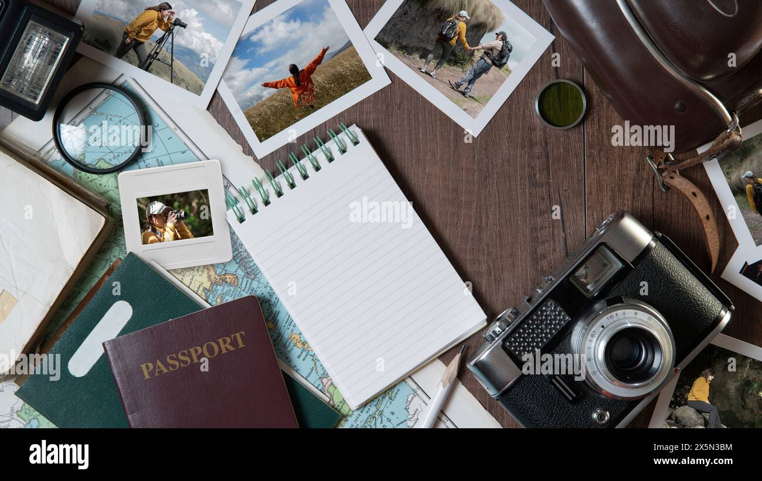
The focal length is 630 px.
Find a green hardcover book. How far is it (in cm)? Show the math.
Pixel: (86, 348)
Edge pixels: (51, 421), (155, 272)
Apparent size = √((155 − 51)² + (421 − 272)²) = 182 px
Actual size ≈ 9.8 cm
Distance from the camera = focal length × actual size ÷ apparent size = 630 × 9.8 ÷ 182 = 33.9 cm
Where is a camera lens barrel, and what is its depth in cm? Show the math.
Pixel: (625, 348)
Edge pixels: (594, 305), (656, 391)
Apparent size = √((656 − 594)² + (391 − 305)²) = 106 px
Actual size ≈ 5.1 cm
Distance from the camera = focal length × actual size ÷ apparent size = 630 × 5.1 ÷ 106 = 30.3 cm
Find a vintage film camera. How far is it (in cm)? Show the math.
Pixel: (602, 328)
Edge pixels: (497, 399), (698, 269)
Apparent size = √((698 − 497)² + (399 − 269)²) = 239 px
Actual size ≈ 12.0 cm
Distance from the camera = focal length × actual size ÷ apparent size = 630 × 12.0 ÷ 239 = 31.6 cm
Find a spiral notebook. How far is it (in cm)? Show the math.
Pixel: (353, 266)
Edge pixels: (282, 163), (419, 366)
Apparent size = √((419 − 282)² + (366 − 163)²) = 245 px
Actual size ≈ 13.4 cm
Distance from the camera = focal length × actual size ÷ apparent size = 630 × 13.4 ÷ 245 = 34.5 cm
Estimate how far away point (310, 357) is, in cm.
35.1
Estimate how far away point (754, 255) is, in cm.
35.3
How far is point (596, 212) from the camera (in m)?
0.356
